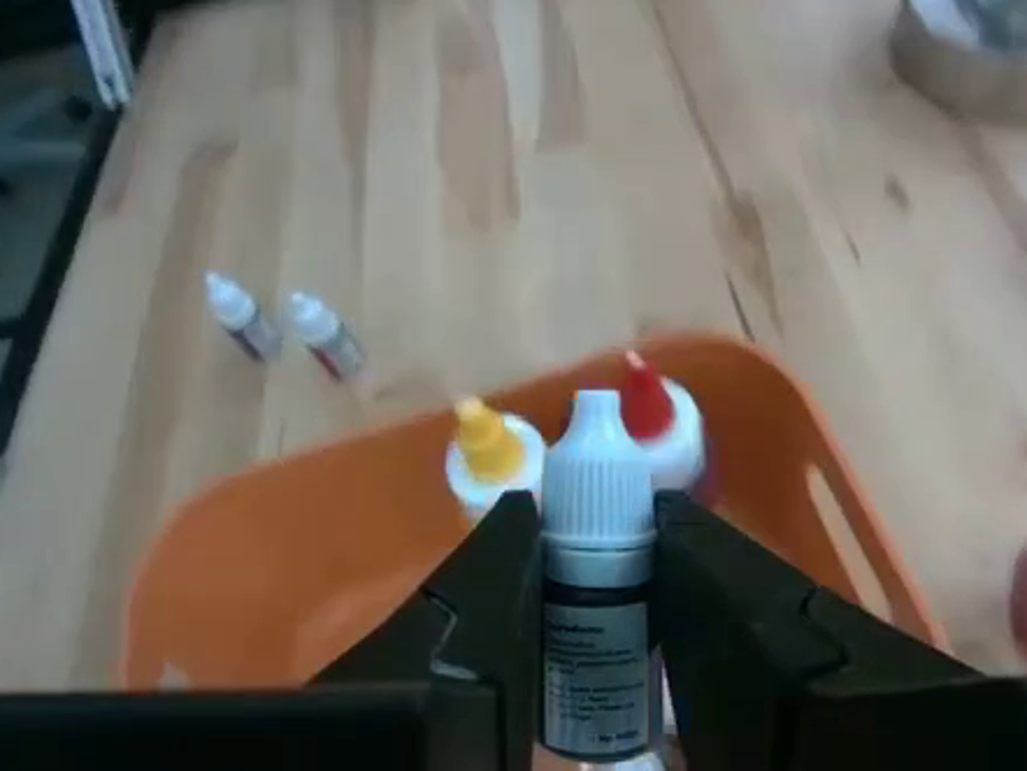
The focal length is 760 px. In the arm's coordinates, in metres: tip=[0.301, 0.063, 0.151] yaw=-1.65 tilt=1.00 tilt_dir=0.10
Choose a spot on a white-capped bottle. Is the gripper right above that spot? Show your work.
White-capped bottle: at (593, 574)
Spot straight below the gripper: (611, 534)
Offset right in the picture ≈ 0.000 m
Offset up in the picture ≈ -0.011 m
Picture right, in the arm's axes = (cos(yaw), sin(yaw)) = (cos(-1.65), sin(-1.65)) = (-0.079, -0.997)
Picture up, in the arm's axes = (-sin(yaw), cos(yaw)) = (0.997, -0.079)
Move = offset right · picture right + offset up · picture up = 0.000 · (-0.079, -0.997) + (-0.011) · (0.997, -0.079) = (-0.011, 0.001) m
Goal = tip + move = (0.301, 0.063) + (-0.011, 0.001) = (0.290, 0.064) m
Distance to move = √((-0.011)² + 0.001²) = 0.011 m
Lined up (within 0.02 m)? 0.011 < 0.02, so yes
